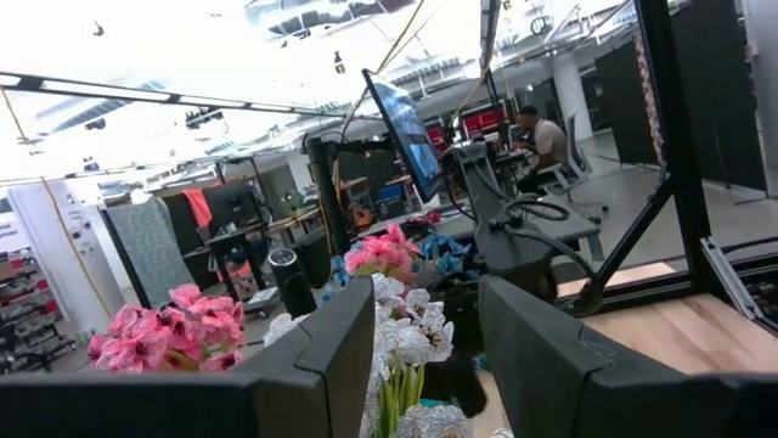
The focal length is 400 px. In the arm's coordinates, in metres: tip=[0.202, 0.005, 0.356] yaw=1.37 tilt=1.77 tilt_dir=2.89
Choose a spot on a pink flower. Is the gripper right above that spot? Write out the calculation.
Pink flower: at (185, 296)
Where the gripper would land: below the image
Gap right in the image ≈ -0.221 m
Gap up in the image ≈ 0.246 m
Image right, in the arm's axes = (cos(yaw), sin(yaw)) = (cos(1.37), sin(1.37)) = (0.199, 0.980)
Image up, in the arm's axes = (-sin(yaw), cos(yaw)) = (-0.980, 0.199)
Move = gap right · image right + gap up · image up = -0.221 · (0.199, 0.980) + 0.246 · (-0.980, 0.199) = (-0.285, -0.168) m
New position = tip + move = (0.202, 0.005) + (-0.285, -0.168) = (-0.083, -0.163) m
Distance to move = √((-0.285)² + (-0.168)²) = 0.331 m
Lined up (within 0.02 m)? 0.331 ≥ 0.02, so no
